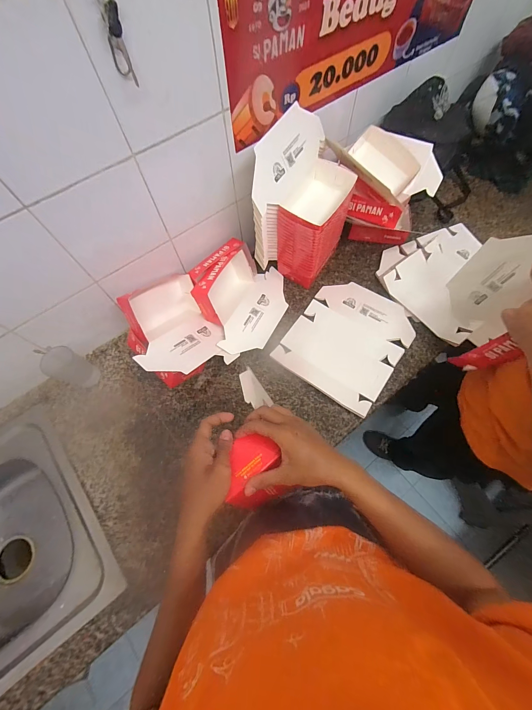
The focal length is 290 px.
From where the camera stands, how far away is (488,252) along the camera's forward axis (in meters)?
0.58

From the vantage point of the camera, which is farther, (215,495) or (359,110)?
(359,110)

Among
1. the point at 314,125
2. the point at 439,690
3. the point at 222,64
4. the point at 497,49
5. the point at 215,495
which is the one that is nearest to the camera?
the point at 439,690

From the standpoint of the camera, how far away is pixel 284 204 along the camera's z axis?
69.0cm

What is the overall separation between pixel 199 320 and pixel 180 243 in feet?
0.67

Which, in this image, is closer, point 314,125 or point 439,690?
point 439,690

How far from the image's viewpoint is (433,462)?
4.545ft

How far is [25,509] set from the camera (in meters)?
0.82

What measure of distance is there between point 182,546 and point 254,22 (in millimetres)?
820

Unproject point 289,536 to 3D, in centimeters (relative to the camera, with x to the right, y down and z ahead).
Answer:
(3.2, 24.4, 38.5)

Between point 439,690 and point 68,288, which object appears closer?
point 439,690

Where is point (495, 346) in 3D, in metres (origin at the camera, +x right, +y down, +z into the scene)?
(0.454, -0.017, 0.565)

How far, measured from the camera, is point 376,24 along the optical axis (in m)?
0.64

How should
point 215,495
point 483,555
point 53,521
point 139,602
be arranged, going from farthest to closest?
1. point 483,555
2. point 53,521
3. point 139,602
4. point 215,495

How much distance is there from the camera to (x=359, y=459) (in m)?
1.52

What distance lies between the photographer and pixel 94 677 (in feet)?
4.00

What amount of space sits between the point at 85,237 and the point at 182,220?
219mm

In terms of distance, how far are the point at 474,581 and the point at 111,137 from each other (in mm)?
826

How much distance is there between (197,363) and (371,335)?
482 mm

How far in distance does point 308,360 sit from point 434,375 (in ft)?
3.22

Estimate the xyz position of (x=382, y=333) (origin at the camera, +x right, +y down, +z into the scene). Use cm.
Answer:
(32.4, -6.1, 79.2)

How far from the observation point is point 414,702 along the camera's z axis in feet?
0.60

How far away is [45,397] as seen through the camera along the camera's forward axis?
0.78 m
